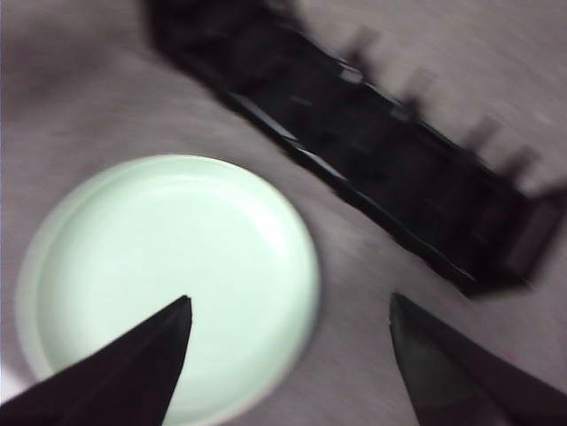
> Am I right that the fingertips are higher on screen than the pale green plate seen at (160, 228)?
No
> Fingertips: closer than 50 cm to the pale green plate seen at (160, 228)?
Yes
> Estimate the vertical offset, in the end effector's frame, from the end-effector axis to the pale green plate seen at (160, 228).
Down: 6.1 cm
